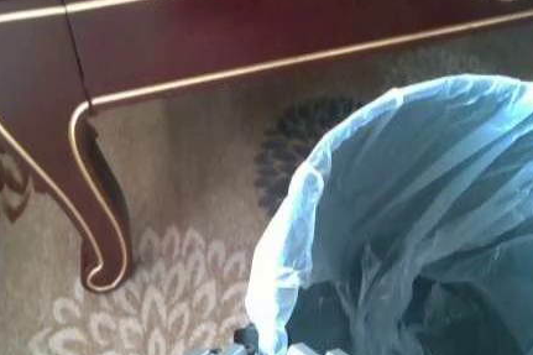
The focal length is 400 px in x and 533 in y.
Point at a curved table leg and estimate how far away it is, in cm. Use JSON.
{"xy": [17, 61], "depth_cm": 41.5}
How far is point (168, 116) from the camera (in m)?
0.910
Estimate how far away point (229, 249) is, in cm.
74.8
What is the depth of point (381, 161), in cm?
20.8
